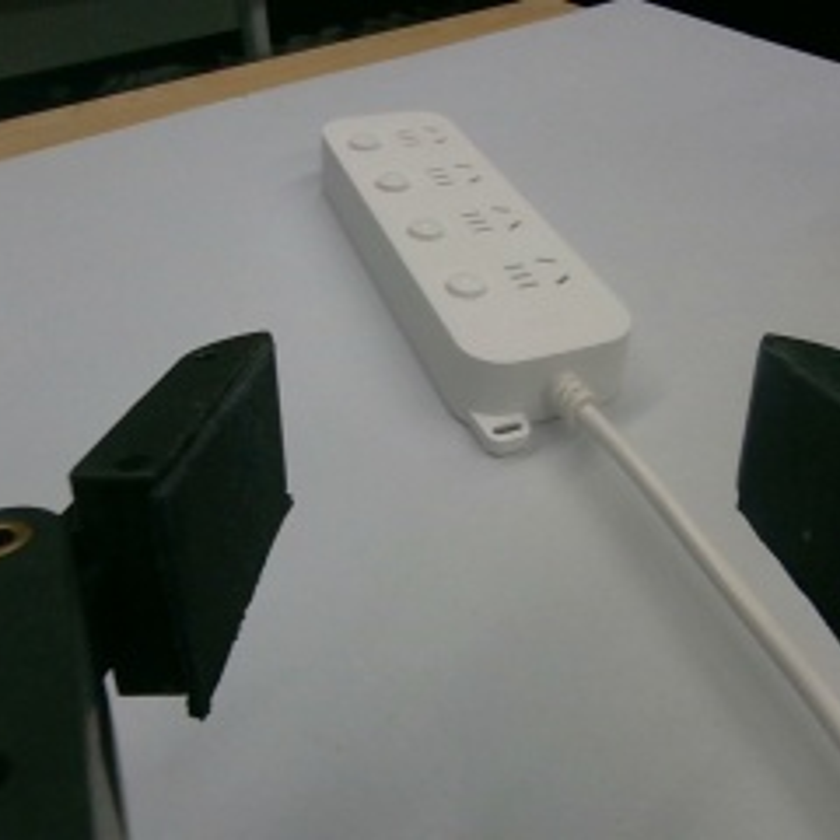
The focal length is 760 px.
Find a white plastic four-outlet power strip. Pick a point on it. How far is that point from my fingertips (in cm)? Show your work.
Where the fingertips would meet: at (530, 433), depth ≈ 11.2 cm
White plastic four-outlet power strip: at (509, 316), depth ≈ 26.8 cm
Forward = object depth - fingertip depth = 26.8 - 11.2 = 15.6 cm
Right of the fingertips ≈ 0.7 cm
Down from the fingertips ≈ -3.8 cm
Distance = √(forward² + right² + down²) = √(15.6² + 0.7² + (-3.8)²) = 16.1 cm
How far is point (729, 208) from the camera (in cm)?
40.7
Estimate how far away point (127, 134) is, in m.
0.43
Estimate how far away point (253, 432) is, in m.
0.10
